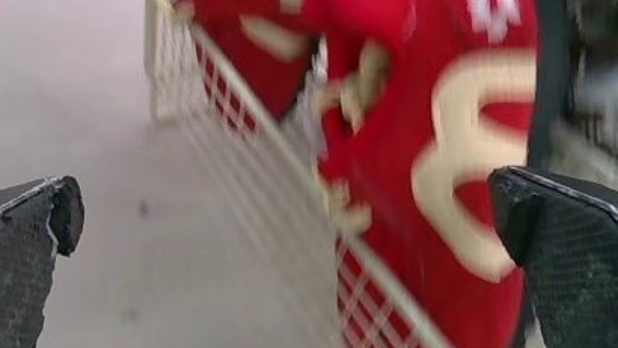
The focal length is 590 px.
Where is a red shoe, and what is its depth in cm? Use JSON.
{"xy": [424, 17], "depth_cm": 17.2}
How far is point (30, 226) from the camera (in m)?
0.088
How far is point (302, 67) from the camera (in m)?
0.289
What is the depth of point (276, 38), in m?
0.279
